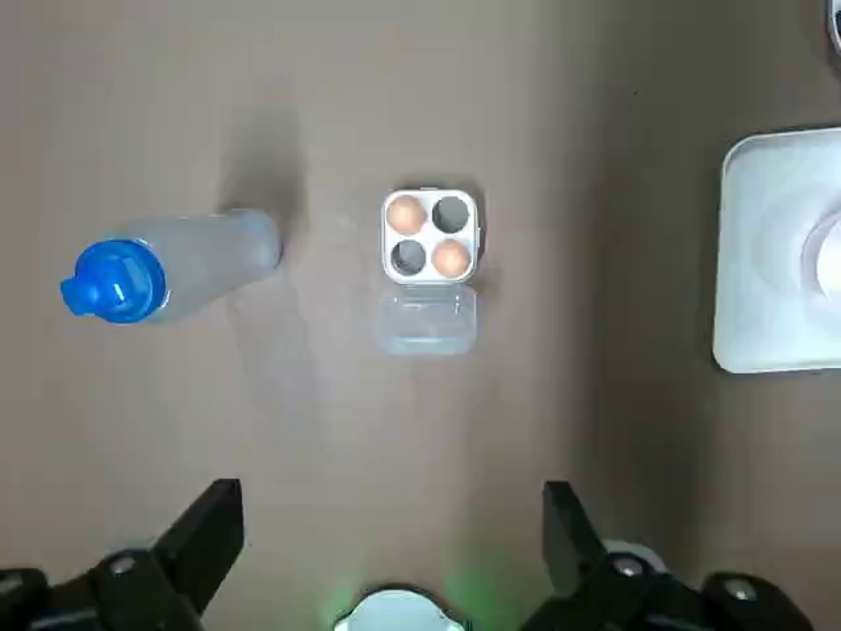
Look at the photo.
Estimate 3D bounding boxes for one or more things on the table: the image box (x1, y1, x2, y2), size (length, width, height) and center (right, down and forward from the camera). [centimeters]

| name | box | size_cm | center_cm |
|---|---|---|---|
| clear bottle with blue cap | [60, 209, 281, 325] | [7.6, 7.4, 26.1] | [-20.3, -5.8, 48.1] |
| small egg carton | [381, 188, 481, 285] | [10.6, 10.5, 3.9] | [1.1, -8.7, 57.3] |

